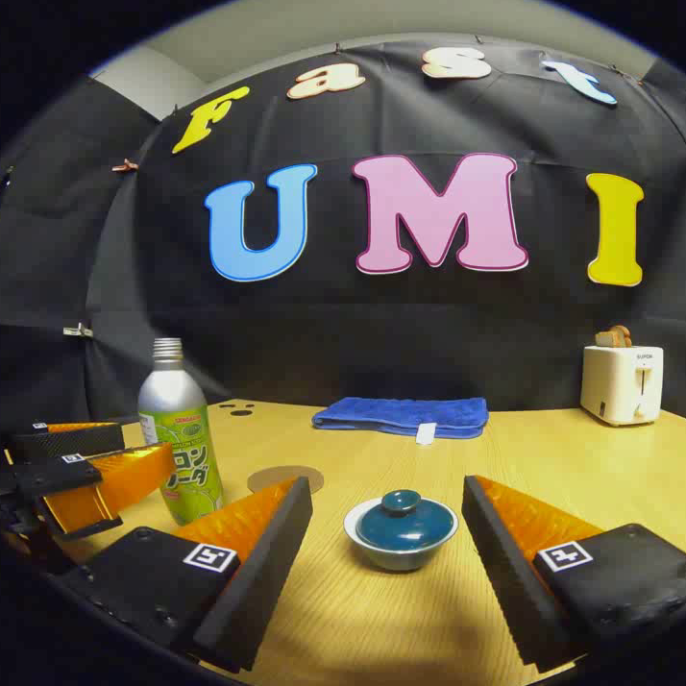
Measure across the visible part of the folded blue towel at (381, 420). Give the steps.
Actual span ≈ 37.6 cm
Edges: (312, 420), (488, 420)
Span in pixels = 488 − 312 = 176 px
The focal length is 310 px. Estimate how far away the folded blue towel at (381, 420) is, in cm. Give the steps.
Distance = focal length × actual span ÷ span in pixels = 310 × 37.6 ÷ 176 = 66.2 cm
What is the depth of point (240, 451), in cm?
45.3
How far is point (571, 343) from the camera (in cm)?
64.8
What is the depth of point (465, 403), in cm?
71.2
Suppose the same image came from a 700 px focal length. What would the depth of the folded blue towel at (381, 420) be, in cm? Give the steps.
Distance = focal length × actual span ÷ span in pixels = 700 × 37.6 ÷ 176 = 149.5 cm
